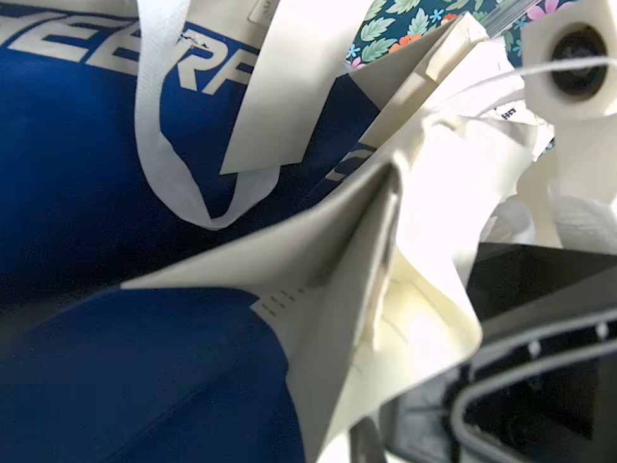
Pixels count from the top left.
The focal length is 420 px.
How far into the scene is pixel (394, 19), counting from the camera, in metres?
Estimated at 0.77 metres.

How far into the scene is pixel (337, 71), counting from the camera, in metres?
Estimated at 0.24 metres.

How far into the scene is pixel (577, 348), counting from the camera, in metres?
Estimated at 0.08 metres.

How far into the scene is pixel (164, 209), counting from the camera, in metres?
Estimated at 0.26 metres.

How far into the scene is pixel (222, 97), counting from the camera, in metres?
Estimated at 0.22 metres.

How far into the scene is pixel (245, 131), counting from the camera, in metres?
Estimated at 0.24 metres.

